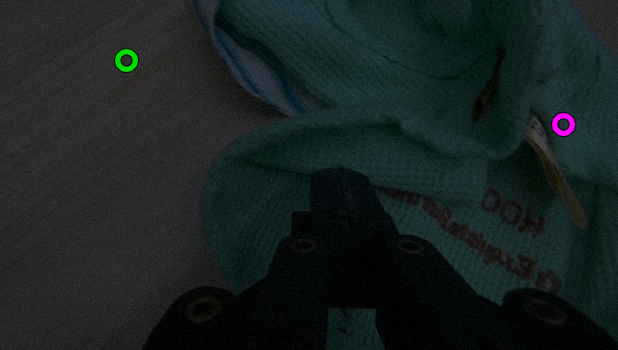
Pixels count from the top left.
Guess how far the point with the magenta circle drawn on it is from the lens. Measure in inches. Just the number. 4.2
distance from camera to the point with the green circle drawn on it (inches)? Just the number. 4.9
